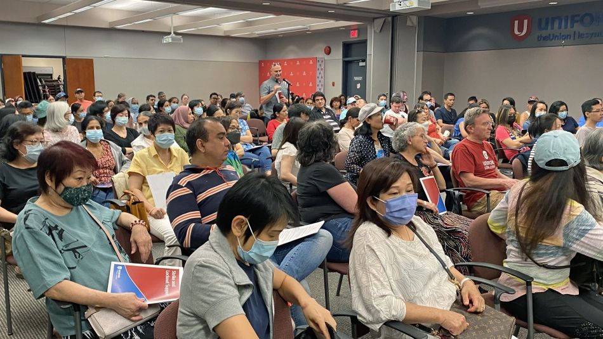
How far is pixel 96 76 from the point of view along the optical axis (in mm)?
15438

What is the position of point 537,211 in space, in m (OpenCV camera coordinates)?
(1.01, 0.18, 2.05)

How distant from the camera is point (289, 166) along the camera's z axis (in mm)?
4270

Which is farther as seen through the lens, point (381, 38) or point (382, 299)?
point (381, 38)

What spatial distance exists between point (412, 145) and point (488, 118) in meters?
0.81

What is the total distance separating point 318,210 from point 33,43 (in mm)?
14364

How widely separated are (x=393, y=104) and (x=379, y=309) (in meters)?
7.18

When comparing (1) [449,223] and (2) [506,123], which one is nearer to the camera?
(1) [449,223]

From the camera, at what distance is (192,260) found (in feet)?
4.48

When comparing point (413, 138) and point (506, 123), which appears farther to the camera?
point (506, 123)

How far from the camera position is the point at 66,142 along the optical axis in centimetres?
208

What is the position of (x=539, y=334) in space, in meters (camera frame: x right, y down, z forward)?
(1.42, 0.98, 2.84)

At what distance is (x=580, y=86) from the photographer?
35.6 feet

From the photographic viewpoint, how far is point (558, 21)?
36.0 feet

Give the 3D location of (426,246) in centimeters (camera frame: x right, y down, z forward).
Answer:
(54, 33, 205)

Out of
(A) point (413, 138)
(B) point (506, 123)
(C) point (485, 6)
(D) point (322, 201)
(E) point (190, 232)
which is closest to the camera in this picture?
(E) point (190, 232)

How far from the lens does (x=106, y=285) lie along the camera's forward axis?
200 cm

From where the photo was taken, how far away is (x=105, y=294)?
184 centimetres

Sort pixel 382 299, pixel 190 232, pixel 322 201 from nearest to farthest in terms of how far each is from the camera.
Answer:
1. pixel 382 299
2. pixel 190 232
3. pixel 322 201

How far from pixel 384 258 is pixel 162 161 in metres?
2.24

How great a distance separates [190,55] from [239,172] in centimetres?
1478

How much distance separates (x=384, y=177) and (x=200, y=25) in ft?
47.3

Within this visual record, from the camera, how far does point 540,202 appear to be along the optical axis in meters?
2.05
